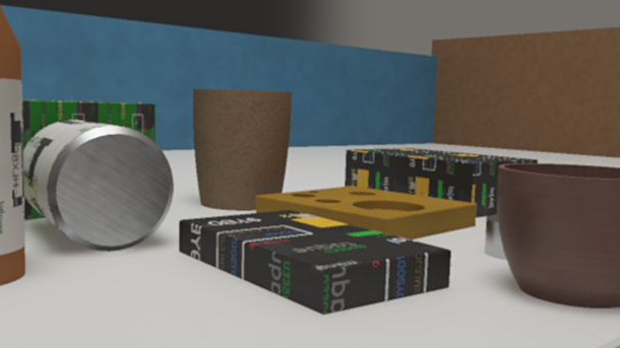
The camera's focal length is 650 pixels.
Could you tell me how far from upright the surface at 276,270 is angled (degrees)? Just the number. 0
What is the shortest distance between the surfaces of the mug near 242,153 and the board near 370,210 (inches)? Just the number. 0.8
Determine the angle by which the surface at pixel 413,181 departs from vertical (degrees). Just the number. 0
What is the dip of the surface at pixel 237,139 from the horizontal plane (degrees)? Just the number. 87
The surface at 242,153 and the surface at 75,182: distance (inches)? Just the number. 7.3
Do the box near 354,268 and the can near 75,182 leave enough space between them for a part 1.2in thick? no
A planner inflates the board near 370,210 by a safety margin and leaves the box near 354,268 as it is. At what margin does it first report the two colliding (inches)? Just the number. 1.4
